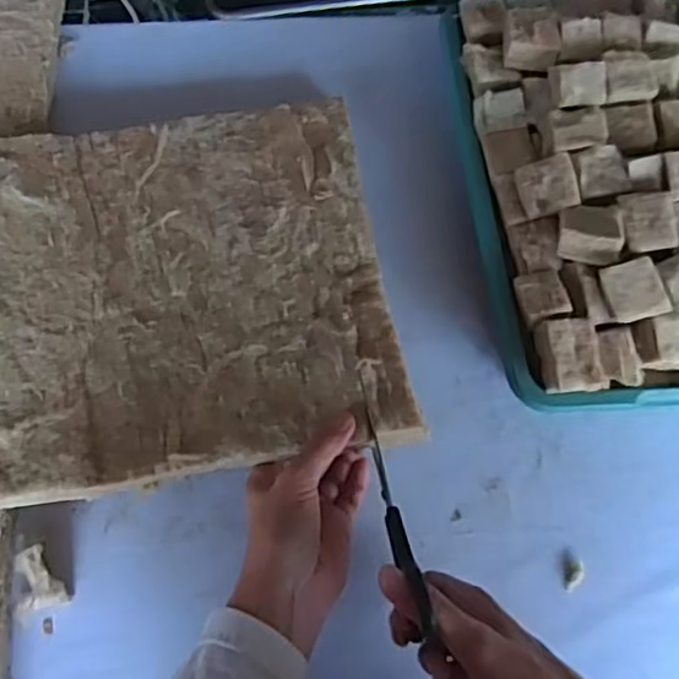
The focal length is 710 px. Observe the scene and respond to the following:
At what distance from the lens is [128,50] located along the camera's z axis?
1.990 ft

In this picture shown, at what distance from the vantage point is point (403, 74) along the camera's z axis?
2.060 feet

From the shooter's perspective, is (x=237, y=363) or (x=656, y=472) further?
(x=656, y=472)

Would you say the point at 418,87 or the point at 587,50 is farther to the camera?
the point at 418,87

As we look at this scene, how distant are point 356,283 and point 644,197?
208 millimetres

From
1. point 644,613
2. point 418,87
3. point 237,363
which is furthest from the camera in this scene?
point 418,87

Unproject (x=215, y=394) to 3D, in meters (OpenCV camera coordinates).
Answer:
(-0.085, 0.034, 0.475)

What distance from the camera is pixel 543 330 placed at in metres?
0.513

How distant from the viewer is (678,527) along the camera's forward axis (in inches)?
22.03

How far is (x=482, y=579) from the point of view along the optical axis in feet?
1.739

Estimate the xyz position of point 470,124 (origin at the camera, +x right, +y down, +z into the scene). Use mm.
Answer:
(102, -175, 569)

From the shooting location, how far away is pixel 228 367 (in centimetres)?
48.4

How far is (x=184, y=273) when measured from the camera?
0.506 m

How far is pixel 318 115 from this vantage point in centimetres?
57.5

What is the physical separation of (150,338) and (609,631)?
0.371 metres

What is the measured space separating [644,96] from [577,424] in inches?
9.74

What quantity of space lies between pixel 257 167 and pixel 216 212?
0.054 m

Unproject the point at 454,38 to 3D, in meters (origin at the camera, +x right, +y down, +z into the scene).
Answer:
(0.095, -0.258, 0.591)

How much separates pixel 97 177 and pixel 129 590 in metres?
0.303

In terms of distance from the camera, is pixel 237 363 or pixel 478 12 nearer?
pixel 237 363

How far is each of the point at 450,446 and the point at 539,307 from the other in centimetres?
12.2

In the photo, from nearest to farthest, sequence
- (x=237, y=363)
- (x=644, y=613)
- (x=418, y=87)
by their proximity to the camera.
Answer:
(x=237, y=363), (x=644, y=613), (x=418, y=87)

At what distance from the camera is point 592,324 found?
517mm
